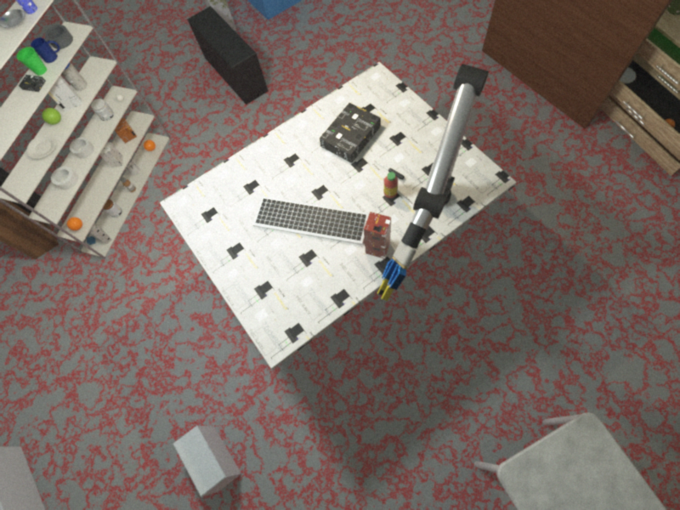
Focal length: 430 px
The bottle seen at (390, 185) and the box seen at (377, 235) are 0.3 m apart.
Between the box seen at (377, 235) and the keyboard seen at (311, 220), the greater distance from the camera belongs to the keyboard.
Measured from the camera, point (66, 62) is 2.0 m away.
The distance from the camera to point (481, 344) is 2.2 m.
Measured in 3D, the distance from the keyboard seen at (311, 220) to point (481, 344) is 1.1 m.
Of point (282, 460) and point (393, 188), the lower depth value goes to point (393, 188).
